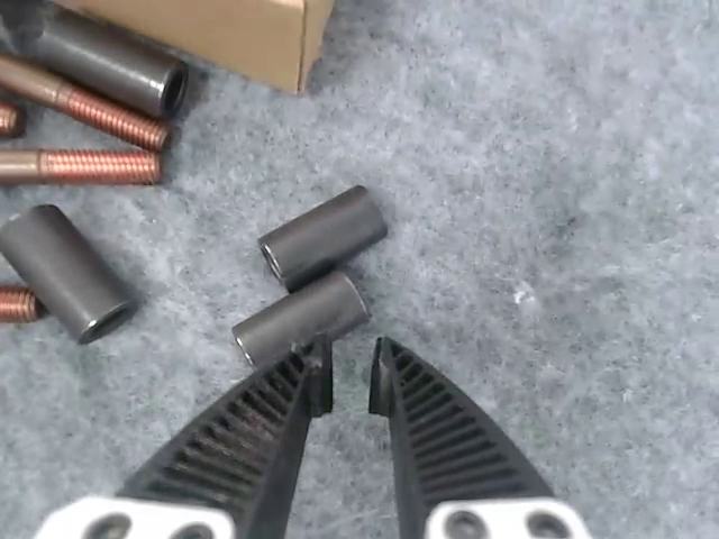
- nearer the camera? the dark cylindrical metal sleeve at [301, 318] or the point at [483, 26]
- the dark cylindrical metal sleeve at [301, 318]
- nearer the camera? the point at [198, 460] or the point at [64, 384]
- the point at [198, 460]
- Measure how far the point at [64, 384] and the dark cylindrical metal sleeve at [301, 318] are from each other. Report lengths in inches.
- 2.7 inches
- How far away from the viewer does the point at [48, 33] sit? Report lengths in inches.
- 5.6 inches
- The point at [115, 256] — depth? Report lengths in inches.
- 5.9 inches
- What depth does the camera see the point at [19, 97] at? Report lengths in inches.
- 6.0 inches
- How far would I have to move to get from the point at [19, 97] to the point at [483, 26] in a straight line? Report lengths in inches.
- 6.0 inches
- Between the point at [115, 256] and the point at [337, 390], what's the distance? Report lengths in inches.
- 3.0 inches
